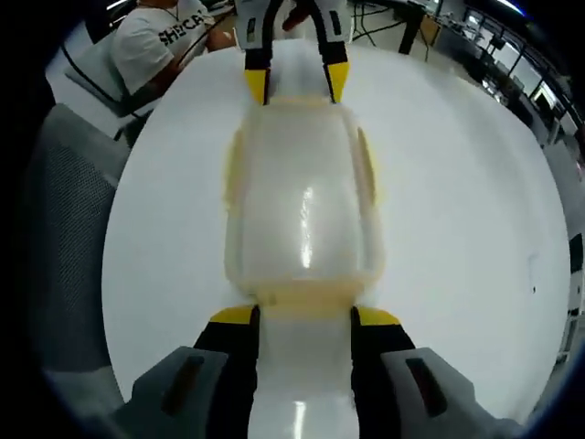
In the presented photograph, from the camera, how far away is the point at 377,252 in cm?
13.5

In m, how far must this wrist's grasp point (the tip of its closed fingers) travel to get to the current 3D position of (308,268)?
0.03

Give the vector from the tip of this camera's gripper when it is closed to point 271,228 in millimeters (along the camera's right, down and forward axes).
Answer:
(-31, -51, 14)

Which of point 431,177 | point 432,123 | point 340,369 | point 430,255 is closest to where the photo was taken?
point 340,369

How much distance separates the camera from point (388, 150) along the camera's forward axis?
0.16 meters

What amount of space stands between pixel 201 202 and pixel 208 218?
0.056ft

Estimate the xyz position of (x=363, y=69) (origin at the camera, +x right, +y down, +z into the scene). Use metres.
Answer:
(0.098, -0.233, 0.215)

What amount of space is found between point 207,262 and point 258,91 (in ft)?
0.54

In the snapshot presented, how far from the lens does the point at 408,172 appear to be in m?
0.16

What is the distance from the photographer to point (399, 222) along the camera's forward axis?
14.2 cm

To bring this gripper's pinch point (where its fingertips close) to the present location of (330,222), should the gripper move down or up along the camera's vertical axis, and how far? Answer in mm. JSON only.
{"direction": "up", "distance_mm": 55}

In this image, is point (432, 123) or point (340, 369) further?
point (432, 123)

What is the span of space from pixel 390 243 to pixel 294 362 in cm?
11.4

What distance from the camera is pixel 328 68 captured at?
0.14m

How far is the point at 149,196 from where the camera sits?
154 millimetres

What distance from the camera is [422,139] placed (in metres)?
0.17

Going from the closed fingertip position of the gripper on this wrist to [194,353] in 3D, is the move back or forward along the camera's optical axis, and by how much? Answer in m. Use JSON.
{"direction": "back", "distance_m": 0.075}

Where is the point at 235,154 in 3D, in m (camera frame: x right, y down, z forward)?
(-0.059, -0.063, 0.163)

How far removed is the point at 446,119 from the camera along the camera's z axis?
0.615ft

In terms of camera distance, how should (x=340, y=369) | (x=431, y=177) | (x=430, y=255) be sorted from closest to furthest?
(x=340, y=369), (x=430, y=255), (x=431, y=177)

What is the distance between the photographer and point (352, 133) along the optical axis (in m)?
0.17

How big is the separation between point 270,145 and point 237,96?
10.4 centimetres

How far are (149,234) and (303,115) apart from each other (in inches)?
7.52

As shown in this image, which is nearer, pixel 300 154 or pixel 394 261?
pixel 394 261

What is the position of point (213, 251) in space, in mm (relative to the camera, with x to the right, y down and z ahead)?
(-66, 22, 137)

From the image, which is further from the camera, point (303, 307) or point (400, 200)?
point (400, 200)

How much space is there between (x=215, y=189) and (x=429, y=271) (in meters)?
0.19
